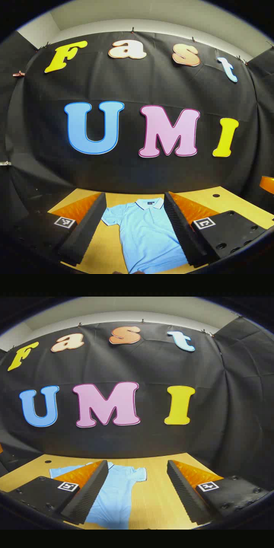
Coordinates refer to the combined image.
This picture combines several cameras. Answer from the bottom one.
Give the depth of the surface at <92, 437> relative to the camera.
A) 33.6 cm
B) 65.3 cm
B
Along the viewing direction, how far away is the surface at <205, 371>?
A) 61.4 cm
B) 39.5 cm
A
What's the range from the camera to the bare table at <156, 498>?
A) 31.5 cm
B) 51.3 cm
A
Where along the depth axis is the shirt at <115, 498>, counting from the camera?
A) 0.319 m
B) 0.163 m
A
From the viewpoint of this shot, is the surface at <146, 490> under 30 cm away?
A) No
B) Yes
A
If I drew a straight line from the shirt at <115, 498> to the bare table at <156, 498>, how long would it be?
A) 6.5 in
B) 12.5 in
A
